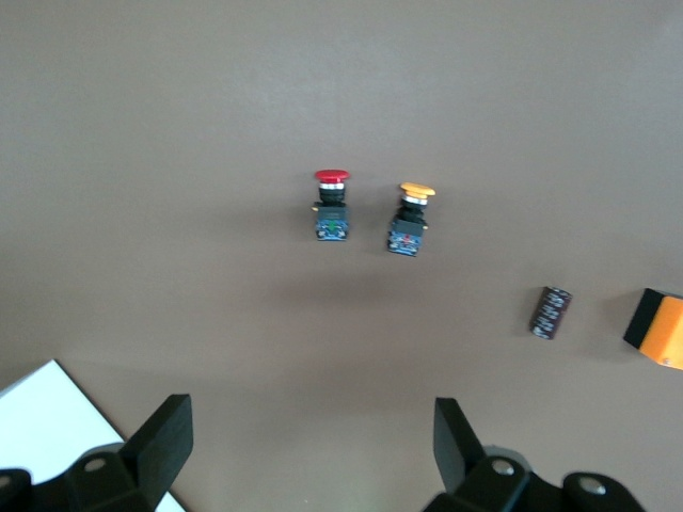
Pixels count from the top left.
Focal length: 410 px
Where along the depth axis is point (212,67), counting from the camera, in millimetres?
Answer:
around 444 mm
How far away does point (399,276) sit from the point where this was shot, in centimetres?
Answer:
around 51.3 cm
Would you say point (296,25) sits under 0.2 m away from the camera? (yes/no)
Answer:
no
